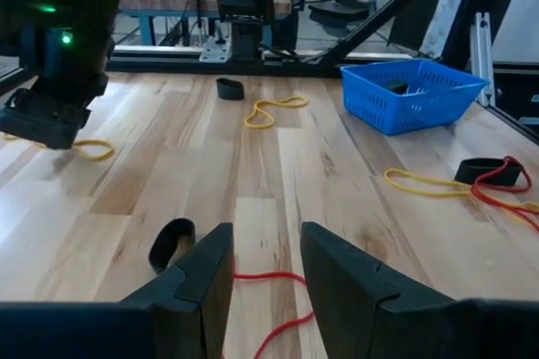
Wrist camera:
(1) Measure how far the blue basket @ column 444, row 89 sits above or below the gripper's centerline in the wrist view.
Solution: up by 1.2 inches
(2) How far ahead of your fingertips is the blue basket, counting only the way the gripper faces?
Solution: 11.7 inches
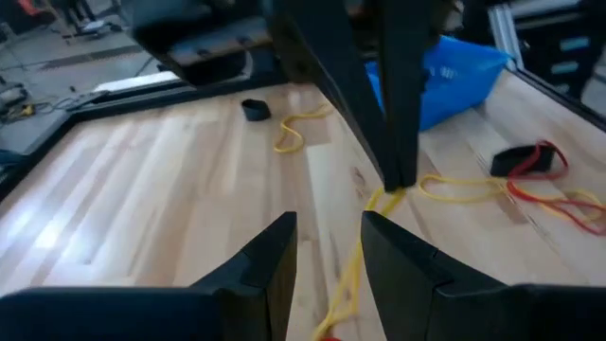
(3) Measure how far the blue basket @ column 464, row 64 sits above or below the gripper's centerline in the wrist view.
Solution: up by 2.1 inches
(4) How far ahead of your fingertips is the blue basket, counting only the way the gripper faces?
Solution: 13.9 inches
